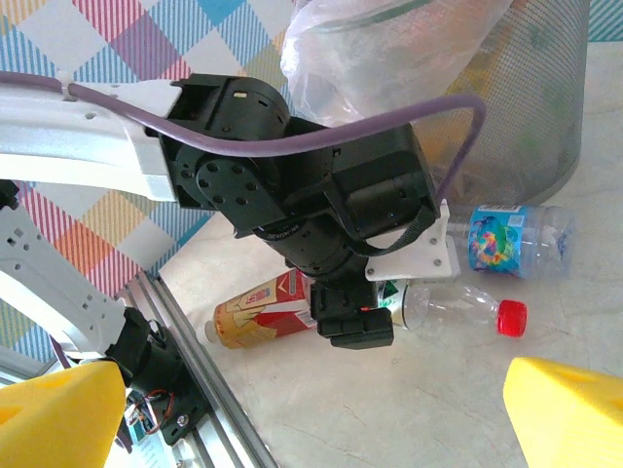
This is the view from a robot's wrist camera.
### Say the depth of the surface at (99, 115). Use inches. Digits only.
8.2

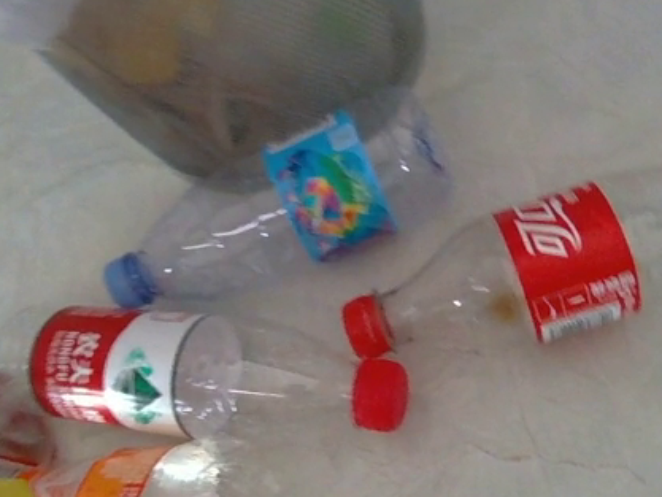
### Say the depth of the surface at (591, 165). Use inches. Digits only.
13.1

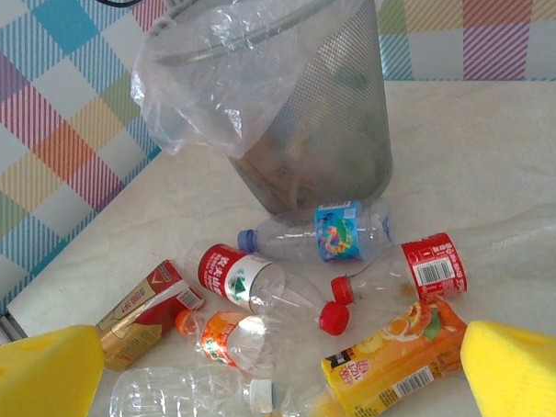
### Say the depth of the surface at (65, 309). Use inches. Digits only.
23.0

